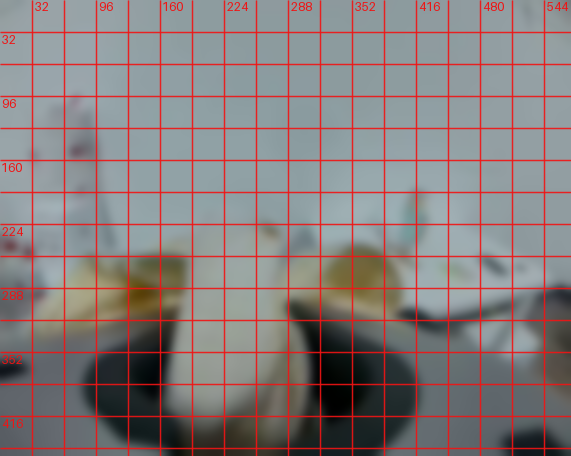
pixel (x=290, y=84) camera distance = 86.3 cm
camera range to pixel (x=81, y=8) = 57.7 cm
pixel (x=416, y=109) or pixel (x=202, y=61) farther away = pixel (x=416, y=109)
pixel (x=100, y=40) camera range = 67.8 cm
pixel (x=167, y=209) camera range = 104.7 cm
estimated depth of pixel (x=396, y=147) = 99.6 cm
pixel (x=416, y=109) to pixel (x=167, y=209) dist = 130.5 cm
